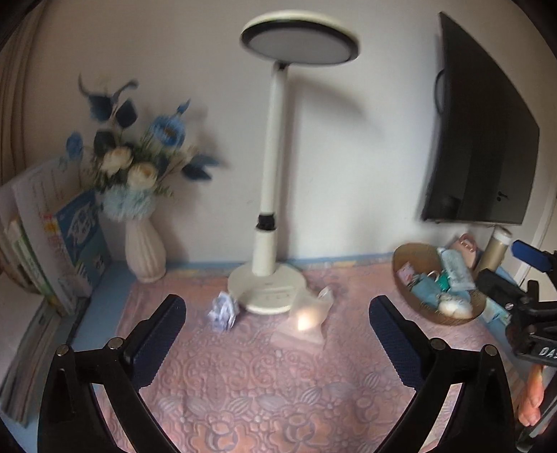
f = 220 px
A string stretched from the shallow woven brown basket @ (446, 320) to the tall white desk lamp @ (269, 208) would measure 40 centimeters.
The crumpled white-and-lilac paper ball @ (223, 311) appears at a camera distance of 32 centimeters.
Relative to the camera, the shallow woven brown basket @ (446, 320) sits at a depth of 29 centimeters.
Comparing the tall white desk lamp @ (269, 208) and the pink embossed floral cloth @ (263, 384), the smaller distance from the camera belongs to the pink embossed floral cloth.
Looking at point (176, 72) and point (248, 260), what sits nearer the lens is point (176, 72).
